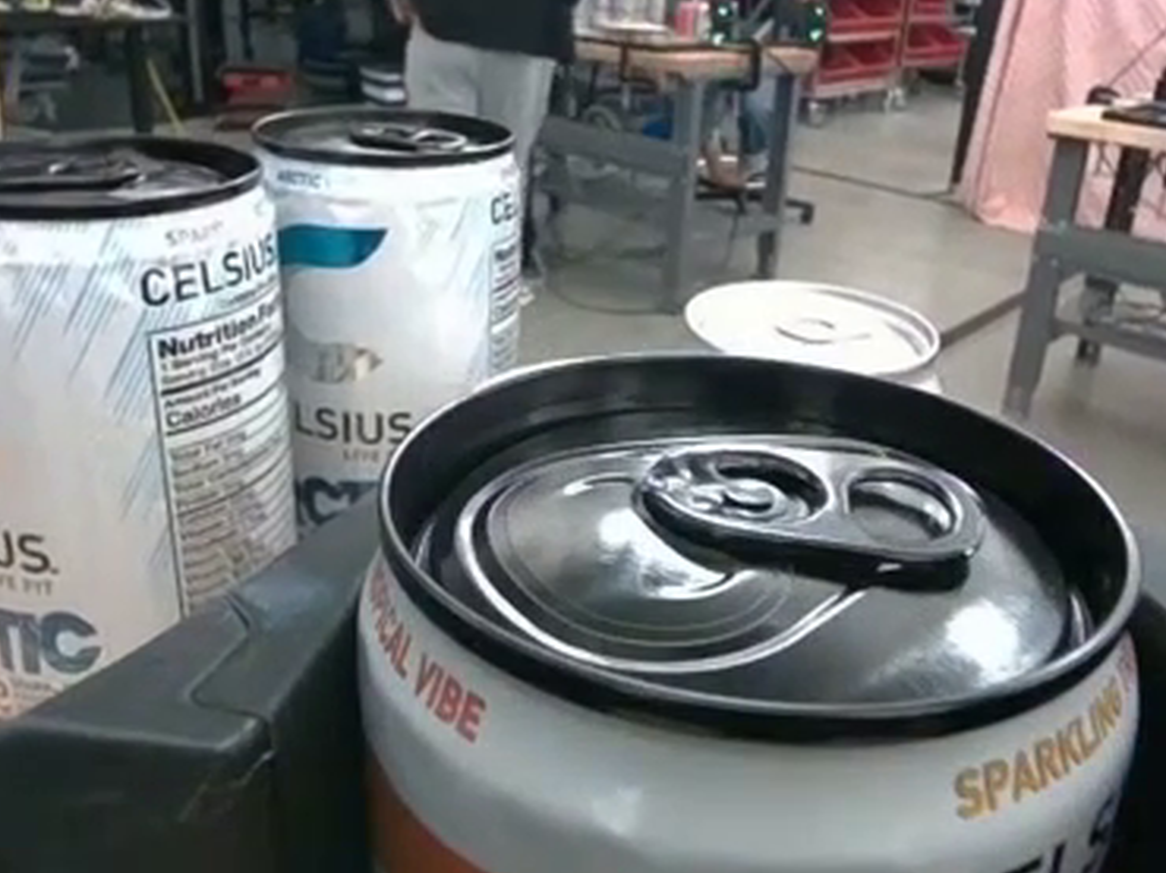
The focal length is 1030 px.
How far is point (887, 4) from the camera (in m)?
5.380
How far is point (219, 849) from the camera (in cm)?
5.7
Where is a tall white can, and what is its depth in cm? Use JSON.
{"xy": [86, 250], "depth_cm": 14.7}
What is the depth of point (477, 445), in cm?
8.6
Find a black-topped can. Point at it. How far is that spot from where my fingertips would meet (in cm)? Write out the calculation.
Where the fingertips would meet: at (736, 521), depth ≈ 10.9 cm
Black-topped can: at (751, 698), depth ≈ 6.0 cm
Ahead = object depth - fingertip depth = 6.0 - 10.9 = -4.9 cm
Right of the fingertips ≈ -0.4 cm
Down from the fingertips ≈ 0.2 cm
Distance = √(ahead² + right² + down²) = √((-4.9)² + (-0.4)² + 0.2²) = 4.9 cm
